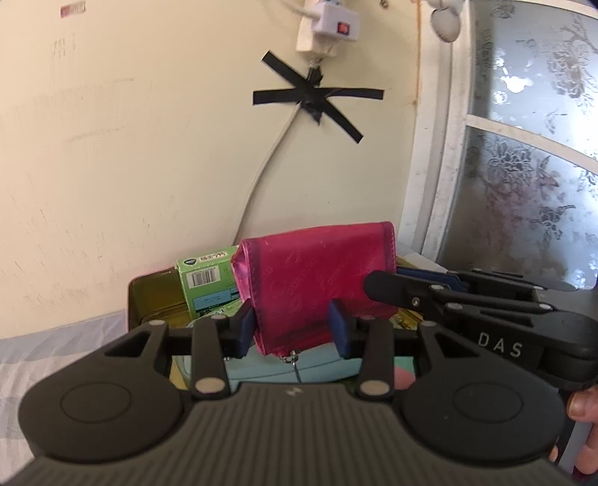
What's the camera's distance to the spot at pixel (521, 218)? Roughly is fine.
around 36 centimeters
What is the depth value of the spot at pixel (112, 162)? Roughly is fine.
around 24 centimeters
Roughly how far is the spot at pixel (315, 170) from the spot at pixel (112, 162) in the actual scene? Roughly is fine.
around 27 centimeters
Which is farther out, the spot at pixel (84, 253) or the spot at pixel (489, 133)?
the spot at pixel (489, 133)
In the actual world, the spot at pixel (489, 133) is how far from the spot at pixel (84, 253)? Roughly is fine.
around 63 centimeters
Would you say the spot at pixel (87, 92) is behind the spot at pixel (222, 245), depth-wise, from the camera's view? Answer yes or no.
no
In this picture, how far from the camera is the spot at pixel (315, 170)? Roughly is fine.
around 39 centimeters
